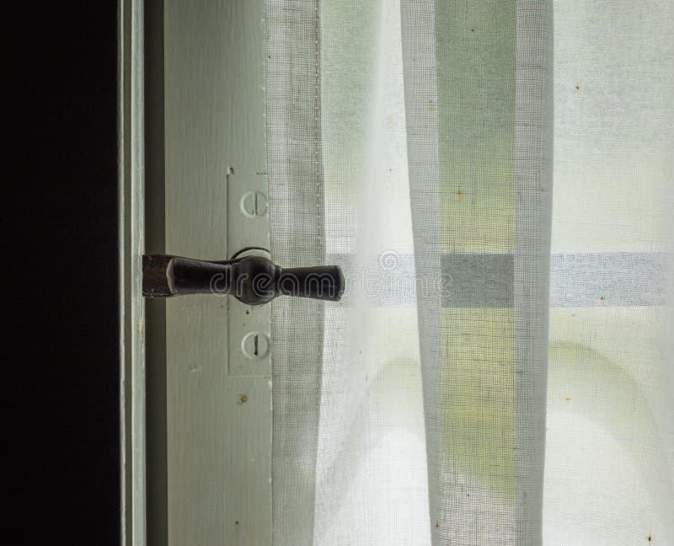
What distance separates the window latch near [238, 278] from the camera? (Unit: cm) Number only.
33.0
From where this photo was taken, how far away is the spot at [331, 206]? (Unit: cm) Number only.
33.9
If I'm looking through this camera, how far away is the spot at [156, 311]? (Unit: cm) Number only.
35.1
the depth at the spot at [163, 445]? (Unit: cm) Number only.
35.3
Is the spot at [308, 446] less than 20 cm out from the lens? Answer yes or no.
No.
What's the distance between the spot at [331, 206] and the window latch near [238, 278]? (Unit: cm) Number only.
6.1
